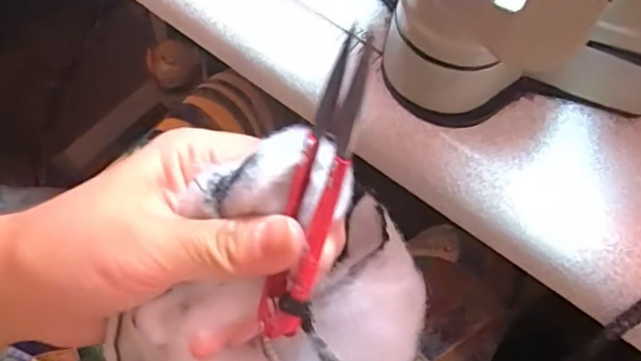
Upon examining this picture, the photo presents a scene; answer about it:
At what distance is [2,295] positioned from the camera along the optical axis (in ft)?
0.645

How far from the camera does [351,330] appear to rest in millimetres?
212

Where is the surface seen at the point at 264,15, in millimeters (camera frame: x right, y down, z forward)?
(-33, -97, 330)

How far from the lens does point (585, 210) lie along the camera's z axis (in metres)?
0.279

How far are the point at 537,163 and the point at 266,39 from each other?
166 millimetres

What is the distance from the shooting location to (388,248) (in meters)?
0.217

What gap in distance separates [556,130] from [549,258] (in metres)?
0.068

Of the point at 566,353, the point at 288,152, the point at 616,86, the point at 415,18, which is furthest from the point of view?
the point at 566,353

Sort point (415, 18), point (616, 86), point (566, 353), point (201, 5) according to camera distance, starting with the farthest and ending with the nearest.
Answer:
1. point (566, 353)
2. point (201, 5)
3. point (616, 86)
4. point (415, 18)

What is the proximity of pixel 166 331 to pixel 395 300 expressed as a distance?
8.5cm

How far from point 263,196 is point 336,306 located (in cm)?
6.0

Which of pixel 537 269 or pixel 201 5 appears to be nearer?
pixel 537 269

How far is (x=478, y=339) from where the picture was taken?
1.376 feet

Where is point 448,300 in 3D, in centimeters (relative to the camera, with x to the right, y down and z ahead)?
(9.6, 8.9, 42.0)

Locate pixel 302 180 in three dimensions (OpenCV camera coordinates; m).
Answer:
(-0.006, 0.000, 0.175)

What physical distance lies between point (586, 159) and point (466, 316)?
17.1 cm

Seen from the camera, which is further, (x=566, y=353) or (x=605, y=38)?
(x=566, y=353)

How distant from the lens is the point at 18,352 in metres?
0.392

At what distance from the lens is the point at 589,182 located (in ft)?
0.935

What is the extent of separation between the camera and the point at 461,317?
41.6 cm

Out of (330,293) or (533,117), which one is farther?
(533,117)

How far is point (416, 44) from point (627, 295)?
6.18 inches

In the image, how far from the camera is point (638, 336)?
0.274m
